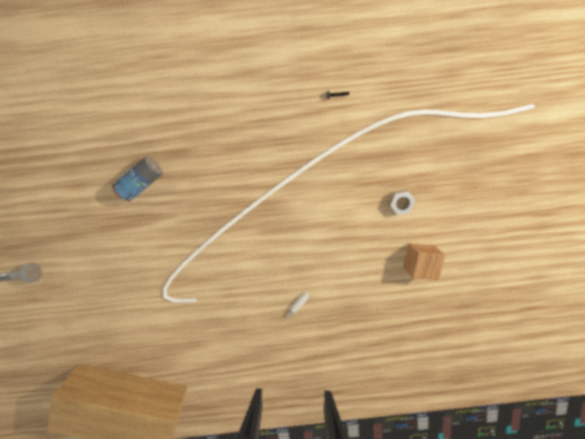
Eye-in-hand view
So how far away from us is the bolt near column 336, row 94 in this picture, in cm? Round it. 35 cm
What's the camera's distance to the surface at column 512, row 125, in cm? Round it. 37 cm
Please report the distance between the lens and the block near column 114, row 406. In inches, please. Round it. 16 in
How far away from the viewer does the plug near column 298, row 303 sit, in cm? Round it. 42 cm
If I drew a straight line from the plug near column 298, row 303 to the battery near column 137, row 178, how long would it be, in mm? 242 mm
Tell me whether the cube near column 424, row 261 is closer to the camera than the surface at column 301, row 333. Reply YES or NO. YES
